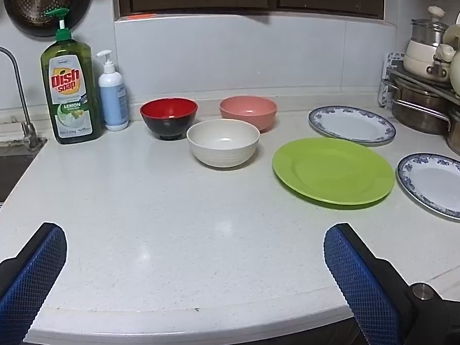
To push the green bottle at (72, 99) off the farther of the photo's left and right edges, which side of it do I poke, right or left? Left
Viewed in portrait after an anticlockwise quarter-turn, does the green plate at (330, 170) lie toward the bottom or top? Top
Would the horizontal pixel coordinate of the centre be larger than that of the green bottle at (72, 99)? Yes
